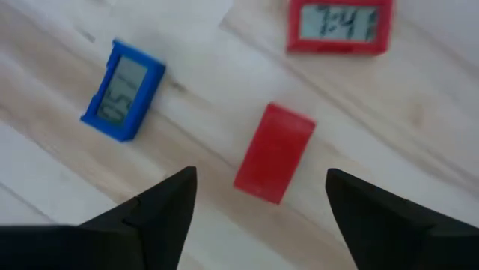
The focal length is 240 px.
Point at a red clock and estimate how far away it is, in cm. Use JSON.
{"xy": [340, 26], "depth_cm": 15.4}
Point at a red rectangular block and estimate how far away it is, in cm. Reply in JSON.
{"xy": [275, 152], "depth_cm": 16.2}
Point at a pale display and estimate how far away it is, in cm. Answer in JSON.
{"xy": [123, 90], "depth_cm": 16.2}
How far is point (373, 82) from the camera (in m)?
0.163
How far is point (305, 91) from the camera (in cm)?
16.7
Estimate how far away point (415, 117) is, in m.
0.163
